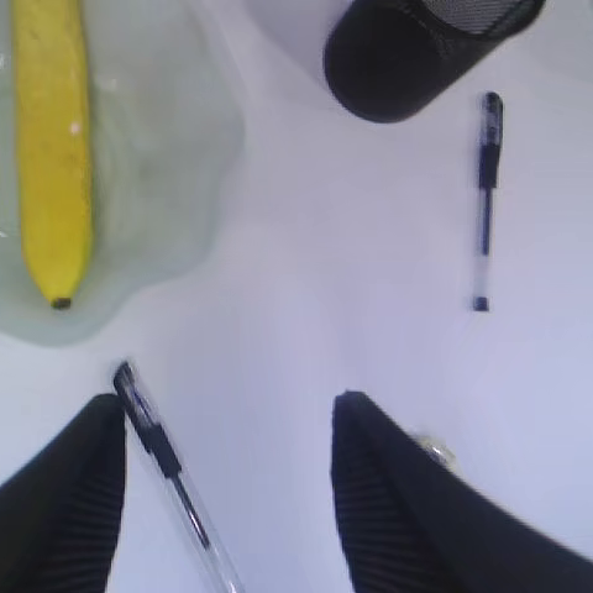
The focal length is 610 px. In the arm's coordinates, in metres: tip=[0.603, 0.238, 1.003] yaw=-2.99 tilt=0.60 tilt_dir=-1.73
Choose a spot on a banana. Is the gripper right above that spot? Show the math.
Banana: pixel (50, 50)
Where the gripper would land: (140, 409)
Error right in the image ≈ -0.057 m
Error up in the image ≈ 0.183 m
Image right, in the arm's axes = (cos(yaw), sin(yaw)) = (cos(-2.99), sin(-2.99)) = (-0.989, -0.151)
Image up, in the arm's axes = (-sin(yaw), cos(yaw)) = (0.151, -0.989)
Move = error right × image right + error up × image up = -0.057 × (-0.989, -0.151) + 0.183 × (0.151, -0.989) = (0.084, -0.172) m
Goal = tip + move = (0.603, 0.238) + (0.084, -0.172) = (0.687, 0.066) m
Length of the move = √(0.084² + (-0.172)²) = 0.191 m
Lined up (within 0.02 m)? 0.191 ≥ 0.02, so no
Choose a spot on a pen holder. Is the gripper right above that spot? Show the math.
Pen holder: pixel (395, 52)
Where the gripper would land: (140, 409)
Error right in the image ≈ 0.122 m
Error up in the image ≈ 0.188 m
Image right, in the arm's axes = (cos(yaw), sin(yaw)) = (cos(-2.99), sin(-2.99)) = (-0.989, -0.151)
Image up, in the arm's axes = (-sin(yaw), cos(yaw)) = (0.151, -0.989)
Move = error right × image right + error up × image up = 0.122 × (-0.989, -0.151) + 0.188 × (0.151, -0.989) = (-0.092, -0.204) m
Goal = tip + move = (0.603, 0.238) + (-0.092, -0.204) = (0.511, 0.034) m
Length of the move = √((-0.092)² + (-0.204)²) = 0.224 m
Lined up (within 0.02 m)? 0.224 ≥ 0.02, so no
